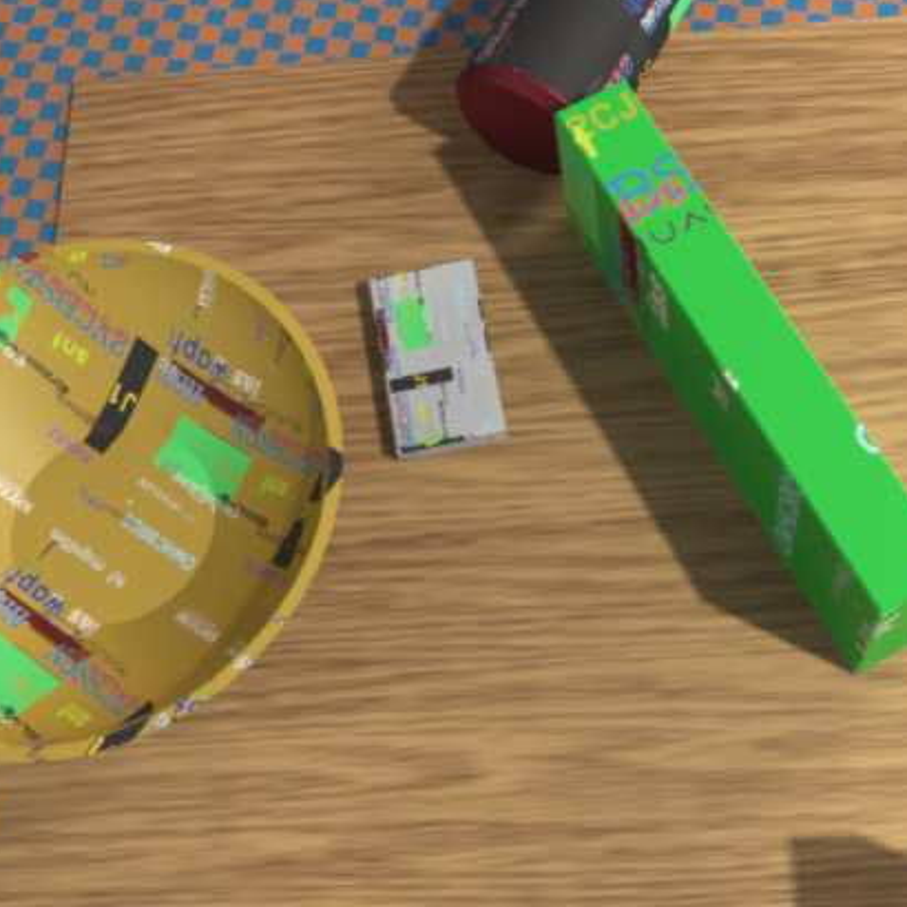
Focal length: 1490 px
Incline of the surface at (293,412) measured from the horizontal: 43 degrees
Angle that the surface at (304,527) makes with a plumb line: 42 degrees
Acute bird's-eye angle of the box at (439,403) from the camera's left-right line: 80 degrees
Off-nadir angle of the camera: 24 degrees
